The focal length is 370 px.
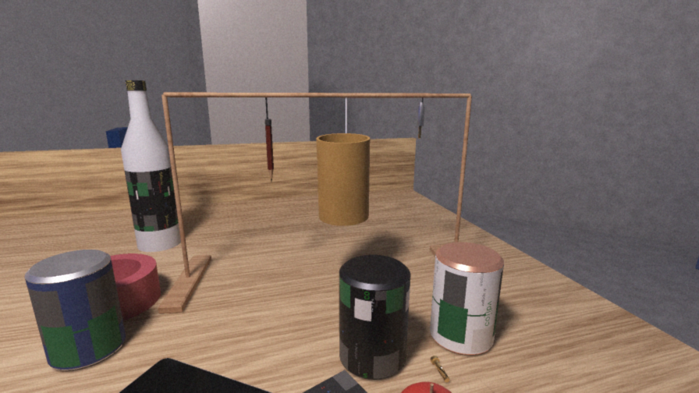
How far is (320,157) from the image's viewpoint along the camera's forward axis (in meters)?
0.485

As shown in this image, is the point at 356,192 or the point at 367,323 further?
the point at 356,192

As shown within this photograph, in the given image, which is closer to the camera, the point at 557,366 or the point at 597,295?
the point at 557,366

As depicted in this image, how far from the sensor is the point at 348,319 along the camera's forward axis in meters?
0.370

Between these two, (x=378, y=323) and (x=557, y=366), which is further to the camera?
(x=557, y=366)

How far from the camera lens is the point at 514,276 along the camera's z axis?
0.594m

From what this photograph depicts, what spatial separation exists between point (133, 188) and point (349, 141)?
1.310 ft

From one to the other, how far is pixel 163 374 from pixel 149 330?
10.2 cm

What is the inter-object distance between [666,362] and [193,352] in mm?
528

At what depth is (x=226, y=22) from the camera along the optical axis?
1.337m

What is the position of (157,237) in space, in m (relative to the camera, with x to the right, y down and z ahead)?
(-0.350, 0.075, 0.672)

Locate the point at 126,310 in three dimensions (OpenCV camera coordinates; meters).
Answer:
(-0.287, 0.147, 0.475)

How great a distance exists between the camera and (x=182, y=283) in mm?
544

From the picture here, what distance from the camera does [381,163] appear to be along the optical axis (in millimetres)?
1076

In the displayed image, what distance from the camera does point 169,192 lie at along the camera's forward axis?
2.215ft

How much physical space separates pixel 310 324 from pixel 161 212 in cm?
37.5

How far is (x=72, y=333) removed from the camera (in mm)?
377
